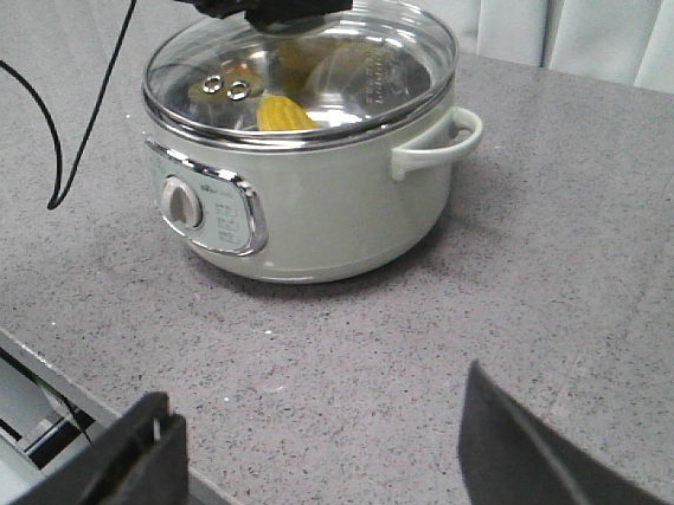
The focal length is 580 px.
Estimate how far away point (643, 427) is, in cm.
35.6
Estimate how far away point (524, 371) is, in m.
0.391
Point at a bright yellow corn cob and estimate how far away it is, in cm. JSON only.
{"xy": [278, 112], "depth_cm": 49.4}
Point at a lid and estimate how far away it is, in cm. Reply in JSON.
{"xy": [262, 89], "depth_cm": 53.0}
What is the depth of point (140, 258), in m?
0.509
